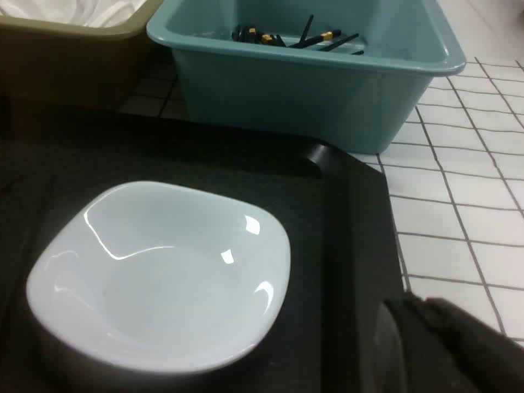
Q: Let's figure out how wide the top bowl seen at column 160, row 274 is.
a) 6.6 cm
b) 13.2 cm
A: b
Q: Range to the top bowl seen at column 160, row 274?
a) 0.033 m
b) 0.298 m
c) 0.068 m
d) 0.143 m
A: b
